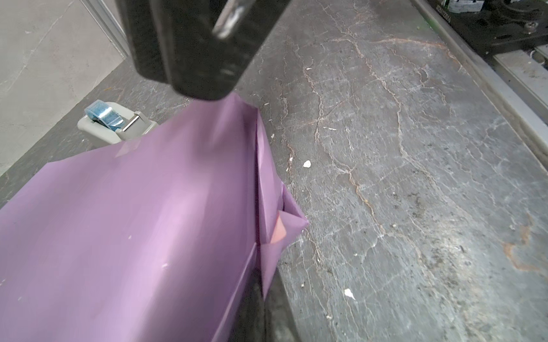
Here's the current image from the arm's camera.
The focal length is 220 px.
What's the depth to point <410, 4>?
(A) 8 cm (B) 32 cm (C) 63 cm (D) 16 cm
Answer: B
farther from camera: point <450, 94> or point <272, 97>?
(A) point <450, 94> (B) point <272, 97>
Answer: B
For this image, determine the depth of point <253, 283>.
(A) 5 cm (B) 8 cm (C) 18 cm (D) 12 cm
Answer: B
